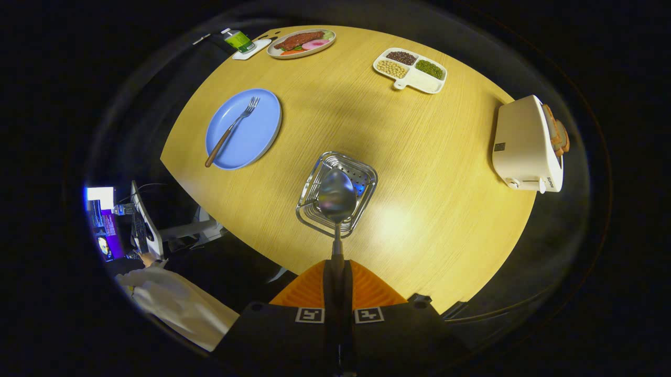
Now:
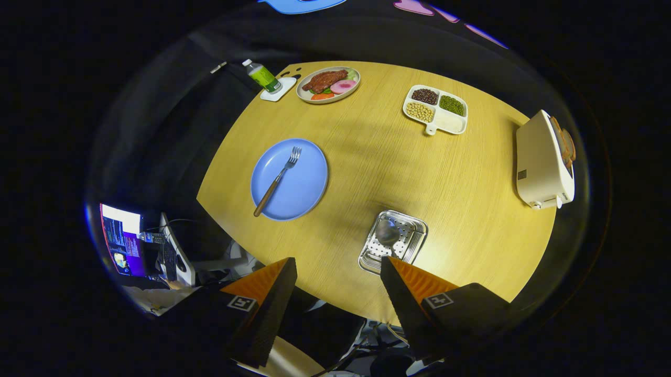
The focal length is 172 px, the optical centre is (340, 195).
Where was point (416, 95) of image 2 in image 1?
[392, 55]
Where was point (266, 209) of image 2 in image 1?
[218, 159]
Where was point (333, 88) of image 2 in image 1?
[305, 45]
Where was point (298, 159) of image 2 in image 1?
[255, 108]
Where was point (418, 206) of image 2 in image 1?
[375, 157]
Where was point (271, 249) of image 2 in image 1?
[223, 202]
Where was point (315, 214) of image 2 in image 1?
[265, 162]
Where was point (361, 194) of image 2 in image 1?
[314, 142]
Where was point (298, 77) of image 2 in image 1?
[273, 39]
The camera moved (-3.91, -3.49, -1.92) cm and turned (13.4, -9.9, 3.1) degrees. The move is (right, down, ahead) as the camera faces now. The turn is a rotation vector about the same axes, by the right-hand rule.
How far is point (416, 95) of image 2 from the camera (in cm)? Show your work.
Same point in image 1: (392, 55)
Lens distortion: too large to triangulate
Depth by eye ≈ 33.5 cm
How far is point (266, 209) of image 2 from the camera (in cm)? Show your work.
Same point in image 1: (218, 159)
Lens distortion: too large to triangulate
Depth by eye ≈ 37.5 cm
